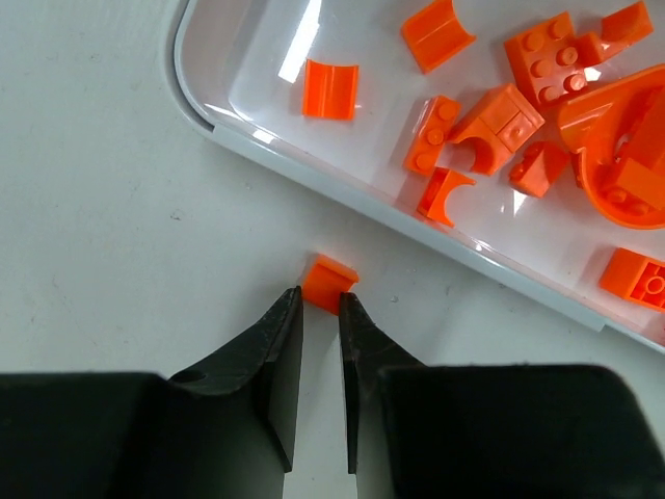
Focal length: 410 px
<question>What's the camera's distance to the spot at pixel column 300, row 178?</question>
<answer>The estimated depth of the spot at pixel column 300, row 178 from the camera is 10.0 cm.</answer>
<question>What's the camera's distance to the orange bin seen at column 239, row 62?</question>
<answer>The estimated depth of the orange bin seen at column 239, row 62 from the camera is 12.6 cm.</answer>
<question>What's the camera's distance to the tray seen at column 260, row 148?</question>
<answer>The estimated depth of the tray seen at column 260, row 148 from the camera is 9.7 cm.</answer>
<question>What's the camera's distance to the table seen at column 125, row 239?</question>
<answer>The estimated depth of the table seen at column 125, row 239 from the camera is 14.6 cm.</answer>
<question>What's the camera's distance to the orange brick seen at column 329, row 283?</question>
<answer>The estimated depth of the orange brick seen at column 329, row 283 from the camera is 14.2 cm.</answer>
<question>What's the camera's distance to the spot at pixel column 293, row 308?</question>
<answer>The estimated depth of the spot at pixel column 293, row 308 from the camera is 12.3 cm.</answer>
